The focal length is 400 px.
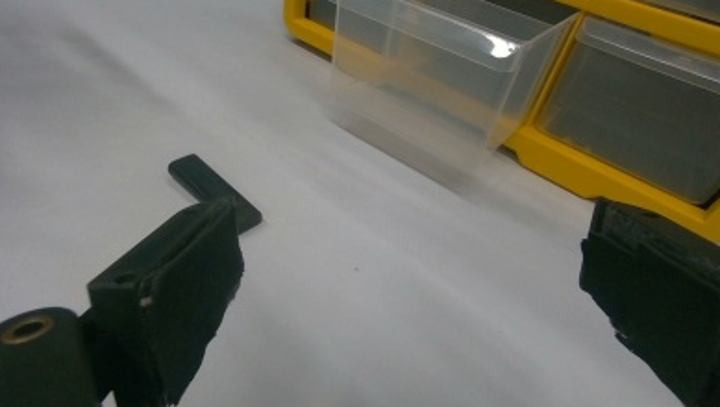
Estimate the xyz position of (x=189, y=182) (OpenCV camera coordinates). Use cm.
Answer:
(-9.1, -1.2, 21.7)

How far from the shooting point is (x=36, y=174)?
213mm

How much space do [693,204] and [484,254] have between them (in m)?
0.145

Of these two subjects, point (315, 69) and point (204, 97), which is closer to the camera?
point (204, 97)

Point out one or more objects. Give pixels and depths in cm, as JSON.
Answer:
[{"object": "bar", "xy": [208, 189], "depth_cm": 21.5}]

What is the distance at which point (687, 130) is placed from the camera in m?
0.229

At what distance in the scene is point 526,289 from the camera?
0.674 feet

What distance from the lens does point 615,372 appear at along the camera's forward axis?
0.580ft

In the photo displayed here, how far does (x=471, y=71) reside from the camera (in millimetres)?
205

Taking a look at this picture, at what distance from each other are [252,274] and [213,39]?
0.281 metres

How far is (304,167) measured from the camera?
0.253 meters

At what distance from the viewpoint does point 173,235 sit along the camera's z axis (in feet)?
0.234

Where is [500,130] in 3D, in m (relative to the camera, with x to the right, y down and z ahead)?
(0.083, -0.043, 0.235)

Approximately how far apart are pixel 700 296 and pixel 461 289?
0.143 m

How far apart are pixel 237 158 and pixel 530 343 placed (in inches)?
7.51

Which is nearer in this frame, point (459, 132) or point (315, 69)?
point (459, 132)

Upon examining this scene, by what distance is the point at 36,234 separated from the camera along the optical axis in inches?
7.33
